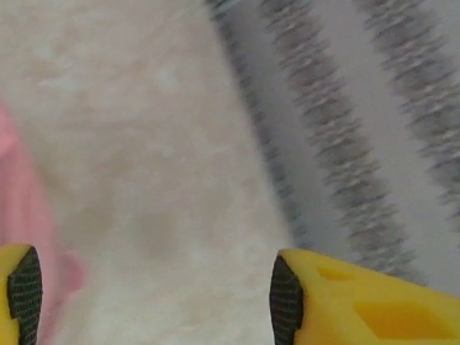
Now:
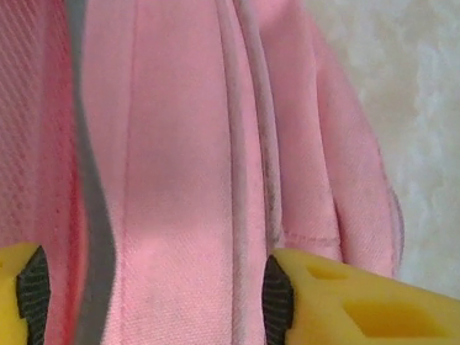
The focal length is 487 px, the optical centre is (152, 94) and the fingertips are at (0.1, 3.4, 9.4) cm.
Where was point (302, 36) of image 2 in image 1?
[16, 161]
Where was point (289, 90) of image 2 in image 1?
[8, 190]
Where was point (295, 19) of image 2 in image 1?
[15, 152]
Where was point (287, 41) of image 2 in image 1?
[10, 163]
